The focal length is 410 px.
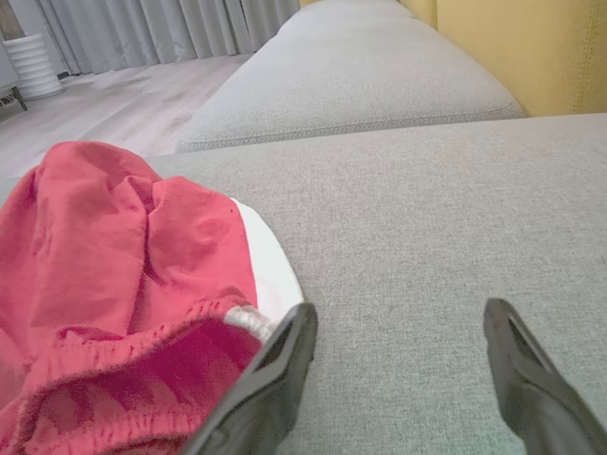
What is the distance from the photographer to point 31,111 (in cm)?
286.9

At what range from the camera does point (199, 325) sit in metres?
0.163

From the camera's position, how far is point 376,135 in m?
0.438

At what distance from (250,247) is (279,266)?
0.085 ft

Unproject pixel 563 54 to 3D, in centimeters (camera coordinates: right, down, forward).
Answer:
(35.2, -24.1, 53.5)

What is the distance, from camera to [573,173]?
0.287 meters

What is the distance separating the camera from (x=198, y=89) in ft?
8.750

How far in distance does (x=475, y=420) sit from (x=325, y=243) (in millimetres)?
139

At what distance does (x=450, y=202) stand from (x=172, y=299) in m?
0.182

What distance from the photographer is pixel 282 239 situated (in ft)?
0.897

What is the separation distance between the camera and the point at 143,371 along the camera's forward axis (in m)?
0.157

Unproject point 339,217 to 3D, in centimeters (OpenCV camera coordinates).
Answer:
(2.4, -0.7, 28.4)

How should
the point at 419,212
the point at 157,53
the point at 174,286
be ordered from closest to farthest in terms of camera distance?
the point at 174,286
the point at 419,212
the point at 157,53

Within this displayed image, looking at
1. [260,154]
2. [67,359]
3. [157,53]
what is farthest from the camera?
[157,53]

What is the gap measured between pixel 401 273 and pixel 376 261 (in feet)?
0.061

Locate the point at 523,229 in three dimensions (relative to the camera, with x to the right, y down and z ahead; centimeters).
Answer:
(13.4, 0.0, 23.5)

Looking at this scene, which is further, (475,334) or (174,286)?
(174,286)

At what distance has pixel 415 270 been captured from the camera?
224mm

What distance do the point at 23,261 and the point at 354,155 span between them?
0.247 metres

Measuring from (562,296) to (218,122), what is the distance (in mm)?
592

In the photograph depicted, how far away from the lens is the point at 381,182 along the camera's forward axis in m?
0.317

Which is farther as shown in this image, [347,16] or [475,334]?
[347,16]

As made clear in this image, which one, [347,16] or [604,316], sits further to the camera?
[347,16]
